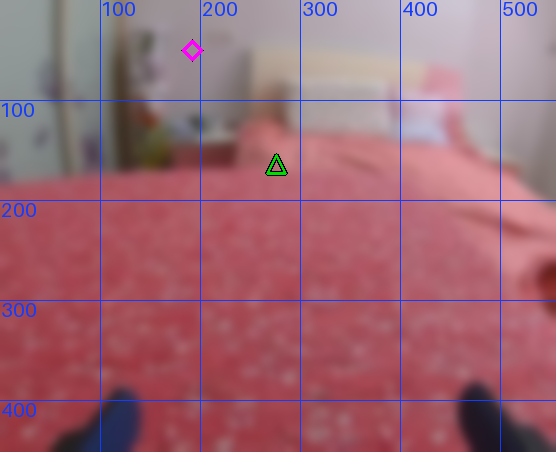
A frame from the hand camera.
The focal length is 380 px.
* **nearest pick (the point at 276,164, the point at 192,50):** The point at 276,164
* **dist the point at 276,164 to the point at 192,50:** 1.3 m
